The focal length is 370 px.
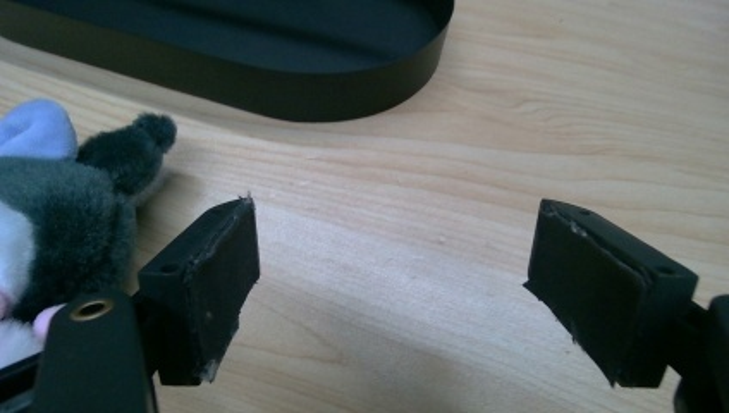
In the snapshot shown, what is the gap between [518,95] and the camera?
208mm

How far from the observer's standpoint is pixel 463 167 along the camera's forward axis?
6.96 inches

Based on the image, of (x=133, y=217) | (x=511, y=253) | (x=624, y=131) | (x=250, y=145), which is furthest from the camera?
(x=624, y=131)

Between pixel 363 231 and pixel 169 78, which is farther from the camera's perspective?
pixel 169 78

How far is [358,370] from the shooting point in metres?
0.126

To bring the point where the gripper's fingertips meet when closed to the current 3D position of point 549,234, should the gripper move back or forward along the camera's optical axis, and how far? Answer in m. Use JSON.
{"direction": "back", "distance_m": 0.023}

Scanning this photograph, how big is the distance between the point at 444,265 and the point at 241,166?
99mm

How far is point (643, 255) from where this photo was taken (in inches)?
2.72

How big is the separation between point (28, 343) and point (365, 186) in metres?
0.120

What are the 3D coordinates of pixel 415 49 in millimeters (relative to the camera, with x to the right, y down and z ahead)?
(31, -94, 221)

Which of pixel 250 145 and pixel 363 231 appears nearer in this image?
pixel 363 231

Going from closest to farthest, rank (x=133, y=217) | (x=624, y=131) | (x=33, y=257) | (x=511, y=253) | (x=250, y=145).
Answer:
(x=33, y=257) < (x=133, y=217) < (x=511, y=253) < (x=250, y=145) < (x=624, y=131)

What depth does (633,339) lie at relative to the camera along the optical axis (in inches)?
2.65

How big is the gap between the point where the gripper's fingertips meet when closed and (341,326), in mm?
43

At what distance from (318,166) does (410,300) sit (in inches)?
2.86

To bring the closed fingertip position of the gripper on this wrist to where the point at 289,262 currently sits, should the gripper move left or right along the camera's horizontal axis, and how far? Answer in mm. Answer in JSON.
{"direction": "left", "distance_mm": 37}

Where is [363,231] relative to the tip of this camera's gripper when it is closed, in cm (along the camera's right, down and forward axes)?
(-0.9, 0.2, 4.2)

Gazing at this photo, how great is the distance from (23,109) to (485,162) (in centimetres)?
18.3

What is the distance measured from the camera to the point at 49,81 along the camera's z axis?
189 mm

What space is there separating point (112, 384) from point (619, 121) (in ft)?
0.797

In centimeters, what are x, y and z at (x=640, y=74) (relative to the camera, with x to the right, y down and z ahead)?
(17.1, -8.2, 22.7)

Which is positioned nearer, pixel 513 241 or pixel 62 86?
pixel 513 241

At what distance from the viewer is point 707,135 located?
20.2 centimetres

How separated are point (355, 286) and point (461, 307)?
41 mm

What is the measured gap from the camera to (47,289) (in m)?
0.097

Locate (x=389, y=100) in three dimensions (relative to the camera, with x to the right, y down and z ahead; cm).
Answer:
(1.3, -5.4, 18.8)

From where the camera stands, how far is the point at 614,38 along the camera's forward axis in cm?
24.6
